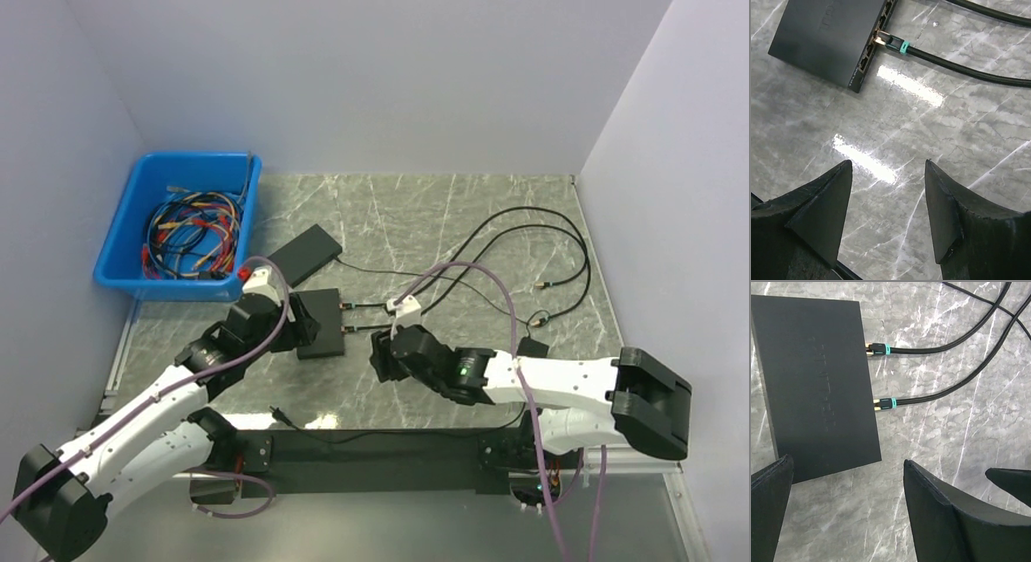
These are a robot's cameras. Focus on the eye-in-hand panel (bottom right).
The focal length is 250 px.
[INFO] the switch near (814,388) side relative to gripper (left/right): Left
